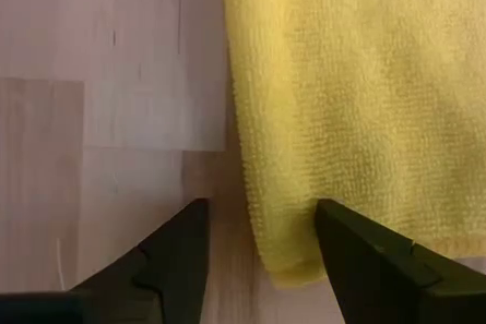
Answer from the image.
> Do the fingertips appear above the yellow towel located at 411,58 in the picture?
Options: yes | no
no
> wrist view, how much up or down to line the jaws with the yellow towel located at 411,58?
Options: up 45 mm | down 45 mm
up 45 mm
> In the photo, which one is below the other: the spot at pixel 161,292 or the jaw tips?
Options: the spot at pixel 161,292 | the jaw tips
the spot at pixel 161,292
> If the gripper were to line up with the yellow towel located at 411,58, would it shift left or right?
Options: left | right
right
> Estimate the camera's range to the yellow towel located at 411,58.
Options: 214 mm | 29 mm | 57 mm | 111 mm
111 mm
